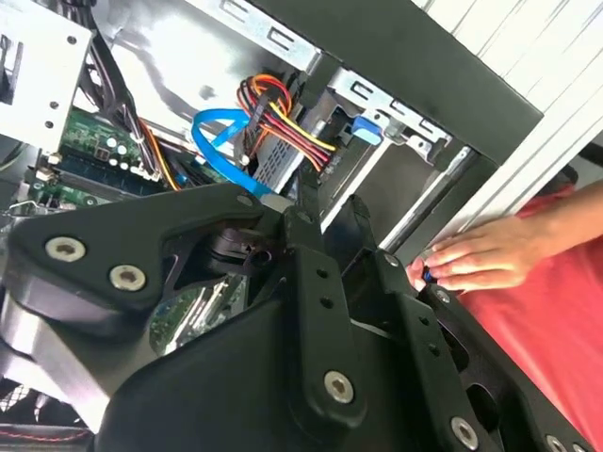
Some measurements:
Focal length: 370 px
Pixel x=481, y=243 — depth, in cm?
approximately 48.1 centimeters
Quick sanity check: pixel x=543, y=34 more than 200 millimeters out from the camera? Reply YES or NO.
YES
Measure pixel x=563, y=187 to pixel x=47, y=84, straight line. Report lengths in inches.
approximately 30.9 inches
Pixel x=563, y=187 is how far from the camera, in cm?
approximately 67.4 centimeters
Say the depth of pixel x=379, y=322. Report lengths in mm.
approximately 105 millimeters
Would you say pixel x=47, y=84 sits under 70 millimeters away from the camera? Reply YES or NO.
NO
